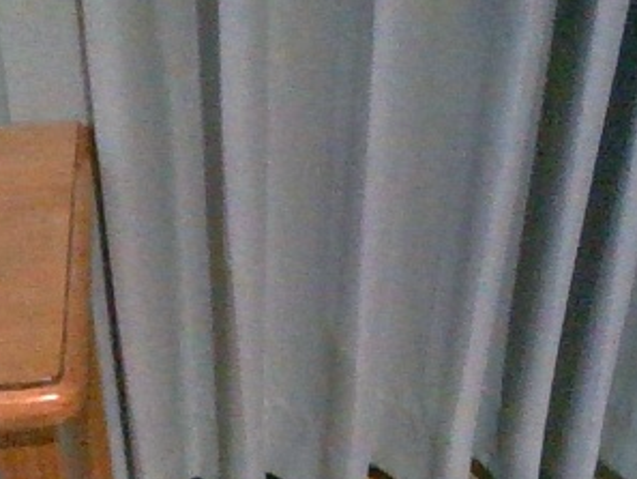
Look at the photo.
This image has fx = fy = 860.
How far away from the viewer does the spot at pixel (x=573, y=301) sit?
Relative to the camera, the spot at pixel (x=573, y=301) sits at a depth of 97.5 cm.
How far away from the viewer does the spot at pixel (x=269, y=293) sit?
Relative to the camera, the spot at pixel (x=269, y=293) sits at a depth of 89.9 cm.
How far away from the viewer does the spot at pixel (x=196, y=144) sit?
Relative to the camera, the spot at pixel (x=196, y=144) sits at a depth of 80.5 cm.
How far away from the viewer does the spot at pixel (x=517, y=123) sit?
Relative to the camera, the spot at pixel (x=517, y=123) sits at a depth of 80.1 cm.
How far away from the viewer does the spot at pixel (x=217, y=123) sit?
Relative to the camera, the spot at pixel (x=217, y=123) sits at a depth of 77.2 cm.
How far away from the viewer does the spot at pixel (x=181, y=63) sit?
Relative to the camera, the spot at pixel (x=181, y=63) sits at a depth of 76.9 cm.
